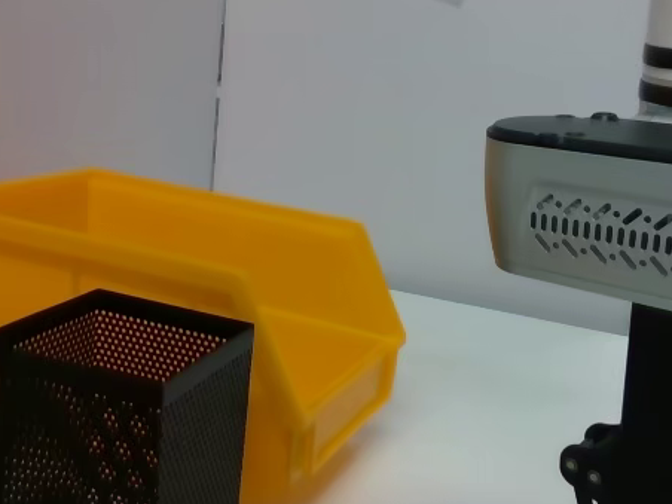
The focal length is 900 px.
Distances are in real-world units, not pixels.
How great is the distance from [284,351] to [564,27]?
411 mm

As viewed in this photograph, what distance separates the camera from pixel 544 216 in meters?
0.260

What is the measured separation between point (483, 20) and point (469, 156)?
0.380ft

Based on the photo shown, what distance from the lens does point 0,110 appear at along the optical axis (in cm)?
57.3

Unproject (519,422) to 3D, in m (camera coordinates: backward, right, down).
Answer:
(-0.560, 0.115, 0.107)

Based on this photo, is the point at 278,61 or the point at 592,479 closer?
the point at 592,479

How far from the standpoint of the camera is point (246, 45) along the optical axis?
0.837 metres

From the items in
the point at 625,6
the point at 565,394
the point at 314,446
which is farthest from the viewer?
the point at 625,6

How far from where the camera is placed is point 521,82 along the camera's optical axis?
78.5cm

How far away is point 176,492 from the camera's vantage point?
313 millimetres

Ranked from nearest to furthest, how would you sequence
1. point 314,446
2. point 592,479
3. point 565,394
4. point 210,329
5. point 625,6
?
point 592,479 < point 210,329 < point 314,446 < point 565,394 < point 625,6

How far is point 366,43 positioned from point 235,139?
15.1cm

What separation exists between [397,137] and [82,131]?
0.940ft

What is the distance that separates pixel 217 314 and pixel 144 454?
0.107 meters

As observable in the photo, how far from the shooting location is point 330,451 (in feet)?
1.402

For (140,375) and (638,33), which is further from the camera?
(638,33)

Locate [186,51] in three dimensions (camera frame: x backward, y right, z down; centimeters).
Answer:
(-78.3, -12.6, -16.9)

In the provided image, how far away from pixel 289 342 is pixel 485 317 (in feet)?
0.963

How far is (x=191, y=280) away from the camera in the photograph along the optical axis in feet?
1.291

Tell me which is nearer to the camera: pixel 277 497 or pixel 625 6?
pixel 277 497

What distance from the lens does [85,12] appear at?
2.099 ft

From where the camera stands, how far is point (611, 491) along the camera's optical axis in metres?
0.309

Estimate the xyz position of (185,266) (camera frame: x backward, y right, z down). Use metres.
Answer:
(-0.391, -0.065, 0.006)
